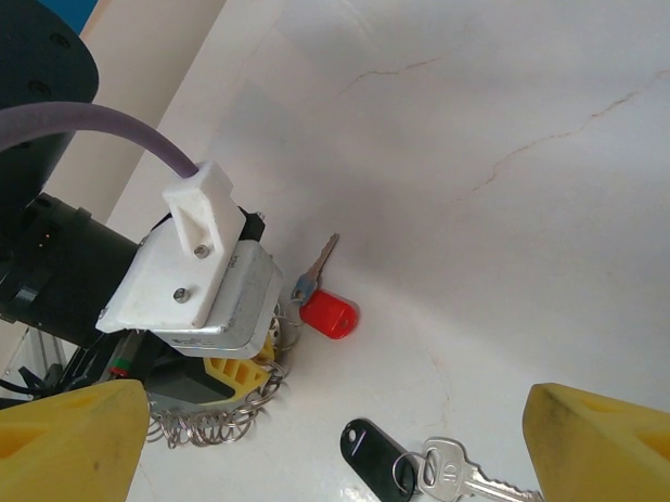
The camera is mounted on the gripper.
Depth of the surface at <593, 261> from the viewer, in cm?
Estimated at 17.6 centimetres.
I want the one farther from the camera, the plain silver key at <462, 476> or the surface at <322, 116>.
The surface at <322, 116> is the more distant one.
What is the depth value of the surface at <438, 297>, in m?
0.216 metres.
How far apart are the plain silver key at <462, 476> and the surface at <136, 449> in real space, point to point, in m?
Around 0.138 metres, point to point.
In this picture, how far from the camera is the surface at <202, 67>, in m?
Around 0.591 metres.
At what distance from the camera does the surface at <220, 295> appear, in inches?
Its depth is about 6.1 inches.
